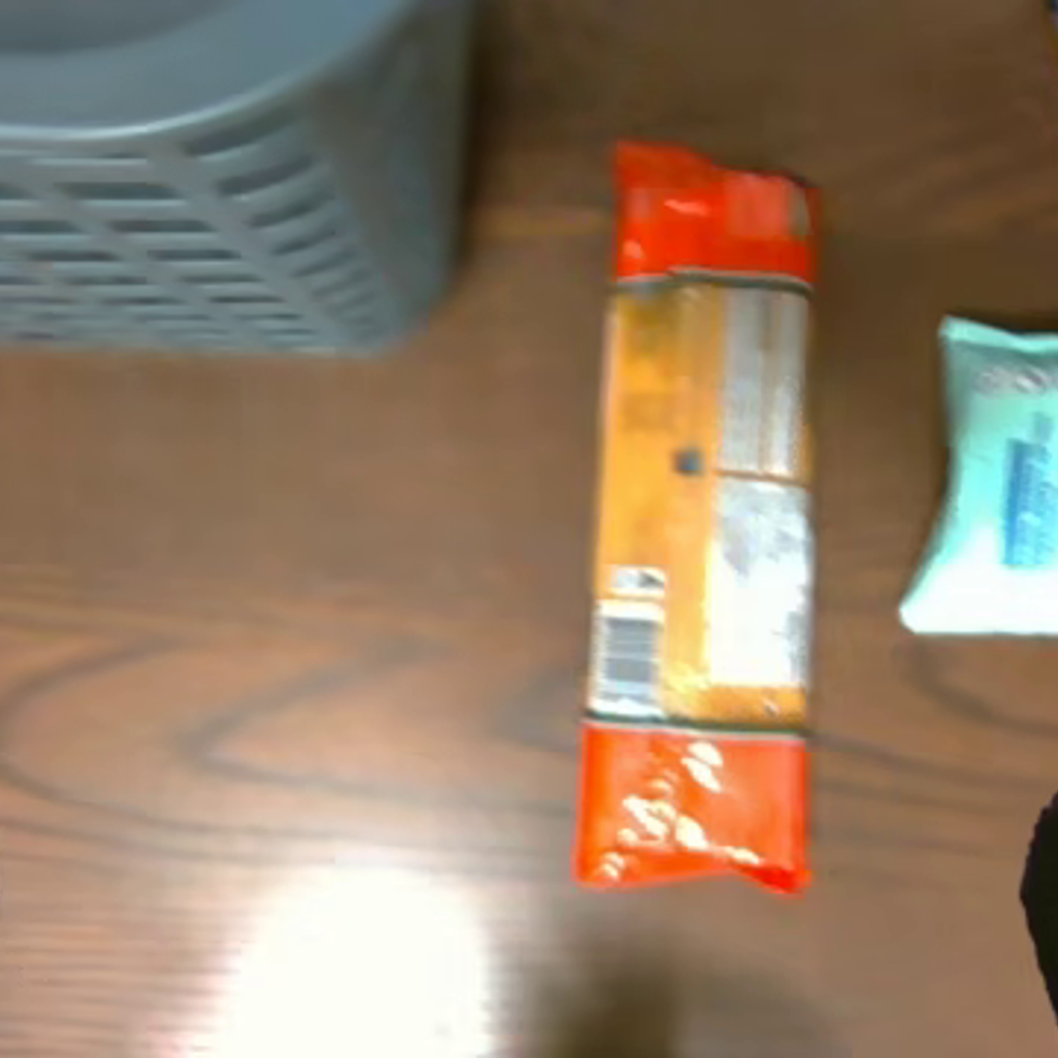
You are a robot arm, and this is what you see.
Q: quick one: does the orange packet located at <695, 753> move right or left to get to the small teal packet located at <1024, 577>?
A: Right
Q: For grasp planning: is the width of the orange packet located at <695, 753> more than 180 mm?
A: No
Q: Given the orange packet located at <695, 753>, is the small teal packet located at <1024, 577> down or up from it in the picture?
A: Up
